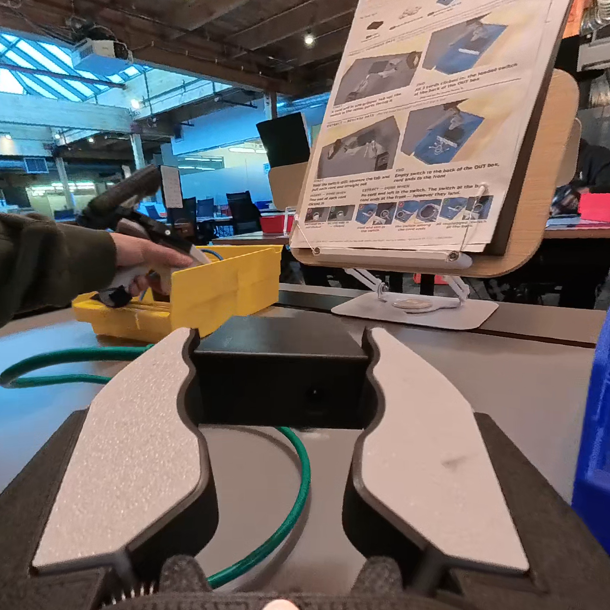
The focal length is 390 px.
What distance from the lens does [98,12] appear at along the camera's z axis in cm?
521.3

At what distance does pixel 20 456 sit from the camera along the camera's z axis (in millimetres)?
279

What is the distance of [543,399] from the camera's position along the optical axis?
339 millimetres

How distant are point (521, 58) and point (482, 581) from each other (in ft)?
1.947

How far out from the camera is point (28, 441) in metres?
0.297

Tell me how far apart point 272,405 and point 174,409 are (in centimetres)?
3.8

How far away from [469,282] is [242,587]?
2.472m

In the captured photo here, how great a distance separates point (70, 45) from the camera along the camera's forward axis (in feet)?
16.388

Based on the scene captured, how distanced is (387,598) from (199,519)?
36 millimetres

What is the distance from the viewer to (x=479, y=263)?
463 mm

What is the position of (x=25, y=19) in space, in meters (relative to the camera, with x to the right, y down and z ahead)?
(-3.223, -3.192, 4.729)

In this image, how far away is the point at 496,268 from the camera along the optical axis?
0.450m

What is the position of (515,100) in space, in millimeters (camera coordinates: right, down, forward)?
(235, -223, 493)

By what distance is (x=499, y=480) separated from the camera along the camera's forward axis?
7.3 centimetres

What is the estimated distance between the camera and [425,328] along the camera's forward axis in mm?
543

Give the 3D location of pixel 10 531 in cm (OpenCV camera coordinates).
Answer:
(-4.9, 3.8, 5.7)
